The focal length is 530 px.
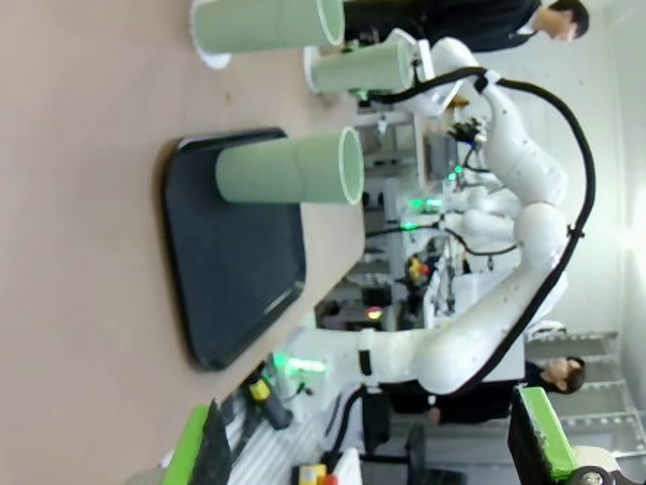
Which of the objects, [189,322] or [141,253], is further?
[189,322]

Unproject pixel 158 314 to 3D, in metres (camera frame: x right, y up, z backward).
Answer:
(-0.164, -0.073, -0.514)

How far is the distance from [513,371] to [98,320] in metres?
2.241

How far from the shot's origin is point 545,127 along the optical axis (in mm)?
4933

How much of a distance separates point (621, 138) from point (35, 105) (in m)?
5.508

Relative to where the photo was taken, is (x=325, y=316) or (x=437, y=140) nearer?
(x=437, y=140)

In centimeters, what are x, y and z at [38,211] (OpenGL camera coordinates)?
(-21.9, 2.2, -37.0)

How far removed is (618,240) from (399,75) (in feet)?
16.557

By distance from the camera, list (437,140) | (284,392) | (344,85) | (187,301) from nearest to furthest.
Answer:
(187,301) → (344,85) → (284,392) → (437,140)

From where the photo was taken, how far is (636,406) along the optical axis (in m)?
4.485

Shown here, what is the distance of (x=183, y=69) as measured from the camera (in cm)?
56.1

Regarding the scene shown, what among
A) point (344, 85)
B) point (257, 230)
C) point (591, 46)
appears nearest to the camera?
point (257, 230)

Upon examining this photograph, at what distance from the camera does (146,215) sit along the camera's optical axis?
50.2cm

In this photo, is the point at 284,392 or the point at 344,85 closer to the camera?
the point at 344,85

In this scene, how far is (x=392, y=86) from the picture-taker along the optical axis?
36.47 inches

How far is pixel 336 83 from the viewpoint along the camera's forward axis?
94.2cm

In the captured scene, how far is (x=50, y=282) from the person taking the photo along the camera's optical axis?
38.0cm

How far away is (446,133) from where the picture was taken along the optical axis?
2485mm

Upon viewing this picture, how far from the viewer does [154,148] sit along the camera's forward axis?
1.682ft

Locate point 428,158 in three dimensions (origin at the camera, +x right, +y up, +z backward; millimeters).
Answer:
(484, 382, -2380)

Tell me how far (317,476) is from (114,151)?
37.65 inches

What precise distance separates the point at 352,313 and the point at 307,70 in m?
2.235

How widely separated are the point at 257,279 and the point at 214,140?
21.1 centimetres
